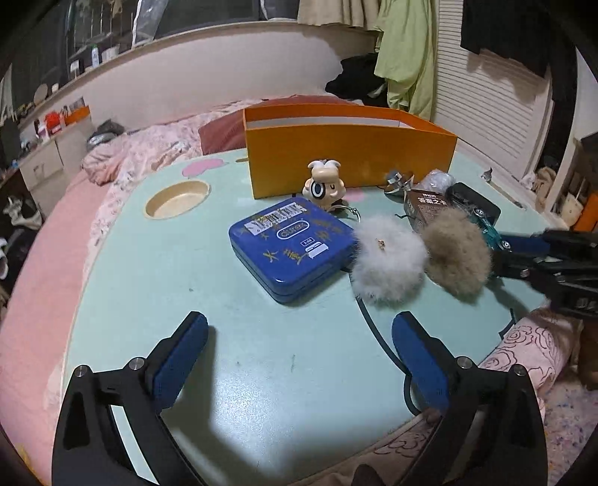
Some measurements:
Which sits in front relative to the camera, the point at [428, 347] or the point at [464, 258]? -> The point at [428, 347] is closer.
Which sits in front relative to the camera, the point at [253, 64] or the point at [483, 323]? -> The point at [483, 323] is nearer the lens.
Which one is less deep in the scene, the point at [382, 379] or the point at [335, 228]? -> The nearer one is the point at [382, 379].
Camera-to-counter @ [262, 374] range? -> Roughly 9.7 cm from the viewpoint.
What's the camera depth reading for the point at [253, 405]? -> Close to 8.5 cm.
Give an estimate of the distance between the counter @ [262, 374] and the point at [253, 64]. -> approx 144.1 cm
